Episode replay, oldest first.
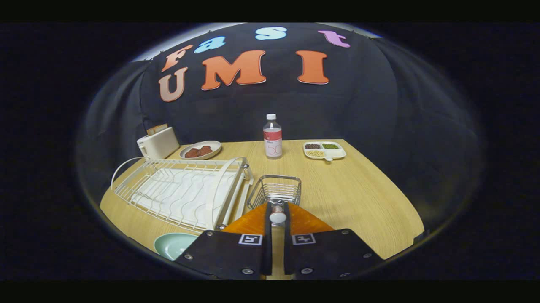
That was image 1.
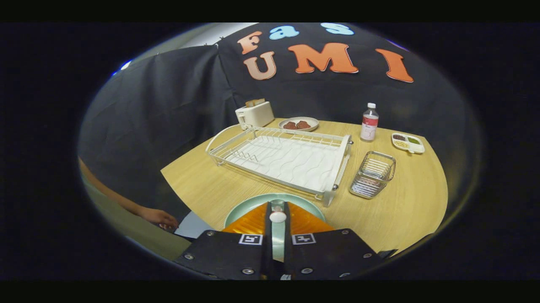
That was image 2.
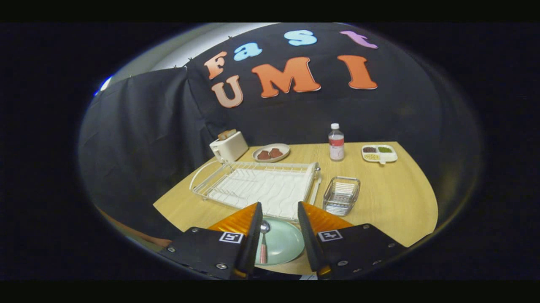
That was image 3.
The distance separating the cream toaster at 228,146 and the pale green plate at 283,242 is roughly 60 centimetres.
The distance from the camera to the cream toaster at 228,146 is 71 centimetres.
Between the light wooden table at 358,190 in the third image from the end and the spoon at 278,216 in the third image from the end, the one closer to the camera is the spoon.
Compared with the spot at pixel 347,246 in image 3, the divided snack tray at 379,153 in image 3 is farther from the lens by 41 centimetres.
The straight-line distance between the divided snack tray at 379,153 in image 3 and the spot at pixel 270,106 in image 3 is 65 centimetres.
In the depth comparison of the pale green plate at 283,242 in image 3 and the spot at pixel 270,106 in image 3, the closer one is the pale green plate at 283,242 in image 3.
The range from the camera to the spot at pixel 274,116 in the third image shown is 79 centimetres.
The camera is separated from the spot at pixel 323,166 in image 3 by 52 centimetres.
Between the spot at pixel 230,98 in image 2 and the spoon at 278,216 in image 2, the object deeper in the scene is the spot at pixel 230,98 in image 2.
